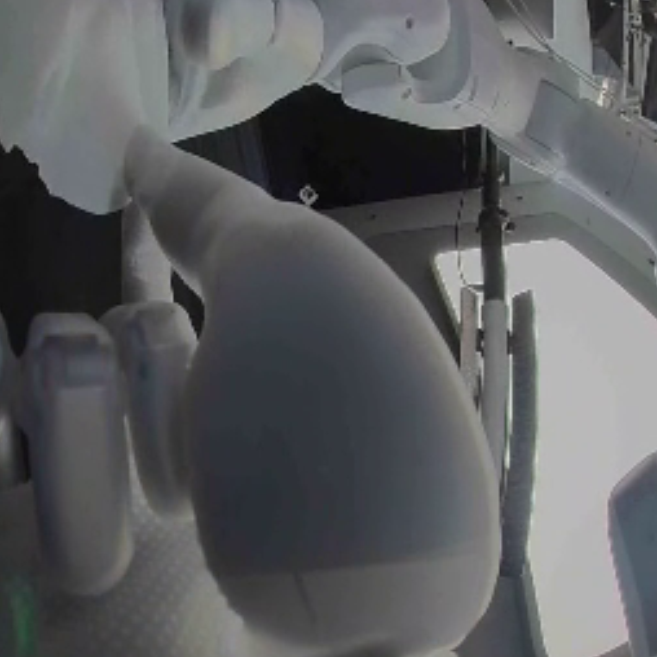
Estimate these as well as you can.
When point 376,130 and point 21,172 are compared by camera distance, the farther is point 376,130.
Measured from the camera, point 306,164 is 2.85 meters away.
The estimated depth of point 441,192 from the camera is 2.87 meters.
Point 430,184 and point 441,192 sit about 0.10 meters from each other.
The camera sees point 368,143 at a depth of 2.74 meters.
